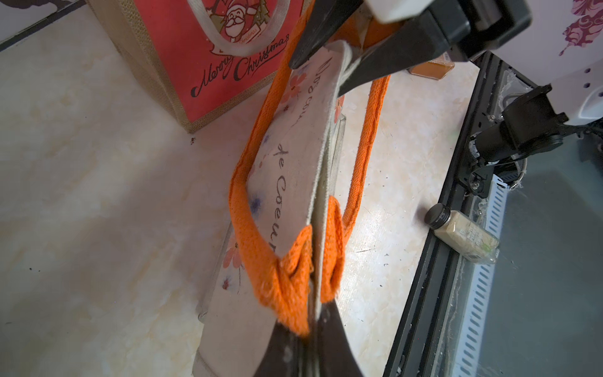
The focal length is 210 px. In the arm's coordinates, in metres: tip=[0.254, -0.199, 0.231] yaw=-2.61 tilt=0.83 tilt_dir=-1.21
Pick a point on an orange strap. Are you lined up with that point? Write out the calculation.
Orange strap: at (279, 278)
Going straight down, the gripper lands at: (275, 274)
Offset right in the picture: about -0.013 m
Offset up in the picture: about 0.010 m
Picture right, in the arm's axes = (cos(yaw), sin(yaw)) = (cos(-2.61), sin(-2.61)) = (-0.862, -0.507)
Picture up, in the arm's axes = (-sin(yaw), cos(yaw)) = (0.507, -0.862)
Move = offset right * picture right + offset up * picture up = -0.013 * (-0.862, -0.507) + 0.010 * (0.507, -0.862) = (0.016, -0.002) m
Goal = tip + move = (0.254, -0.199) + (0.016, -0.002) = (0.270, -0.201) m
Distance to move = sqrt(0.016^2 + (-0.002)^2) = 0.016 m
Lined up (within 0.02 m)? 0.016 < 0.02, so yes
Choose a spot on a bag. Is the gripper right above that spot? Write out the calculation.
Bag: at (181, 46)
Going straight down, the gripper lands at: (275, 274)
Offset right in the picture: about -0.122 m
Offset up in the picture: about 0.227 m
Picture right, in the arm's axes = (cos(yaw), sin(yaw)) = (cos(-2.61), sin(-2.61)) = (-0.862, -0.507)
Picture up, in the arm's axes = (-sin(yaw), cos(yaw)) = (0.507, -0.862)
Move = offset right * picture right + offset up * picture up = -0.122 * (-0.862, -0.507) + 0.227 * (0.507, -0.862) = (0.220, -0.134) m
Goal = tip + move = (0.254, -0.199) + (0.220, -0.134) = (0.474, -0.333) m
Distance to move = sqrt(0.220^2 + (-0.134)^2) = 0.258 m
Lined up (within 0.02 m)? 0.258 >= 0.02, so no
